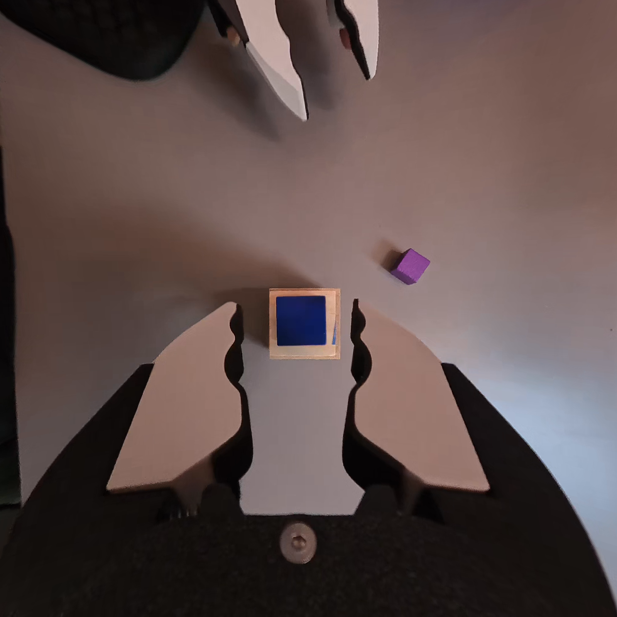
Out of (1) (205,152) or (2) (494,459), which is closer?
(2) (494,459)

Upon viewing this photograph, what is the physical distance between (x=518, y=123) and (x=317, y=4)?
0.199m

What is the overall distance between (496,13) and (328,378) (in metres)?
0.338

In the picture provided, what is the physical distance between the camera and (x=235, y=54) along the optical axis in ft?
0.916

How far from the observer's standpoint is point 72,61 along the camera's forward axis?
0.912 feet

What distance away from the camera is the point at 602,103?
27.8 centimetres

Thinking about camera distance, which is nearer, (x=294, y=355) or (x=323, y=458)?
(x=294, y=355)

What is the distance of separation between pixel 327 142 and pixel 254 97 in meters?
0.074

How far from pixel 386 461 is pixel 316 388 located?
0.207m

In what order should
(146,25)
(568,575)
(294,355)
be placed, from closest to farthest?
1. (568,575)
2. (294,355)
3. (146,25)

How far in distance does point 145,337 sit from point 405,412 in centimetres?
25.6

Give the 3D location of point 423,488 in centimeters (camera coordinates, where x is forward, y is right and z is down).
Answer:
(6.0, 2.3, 3.6)

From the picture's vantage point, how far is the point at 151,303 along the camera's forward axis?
10.64 inches

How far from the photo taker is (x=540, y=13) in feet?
0.922

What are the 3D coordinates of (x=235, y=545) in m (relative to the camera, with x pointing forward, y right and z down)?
(0.047, -0.012, 0.038)

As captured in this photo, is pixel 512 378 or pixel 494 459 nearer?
pixel 494 459

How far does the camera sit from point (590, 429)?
26.6 centimetres

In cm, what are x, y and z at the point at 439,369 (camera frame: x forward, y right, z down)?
(9.1, 3.8, 1.8)

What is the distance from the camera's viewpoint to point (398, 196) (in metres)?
0.275

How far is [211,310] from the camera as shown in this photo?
270 millimetres

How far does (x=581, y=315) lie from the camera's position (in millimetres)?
271

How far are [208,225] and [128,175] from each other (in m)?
0.083

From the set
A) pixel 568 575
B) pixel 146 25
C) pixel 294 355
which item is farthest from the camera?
pixel 146 25
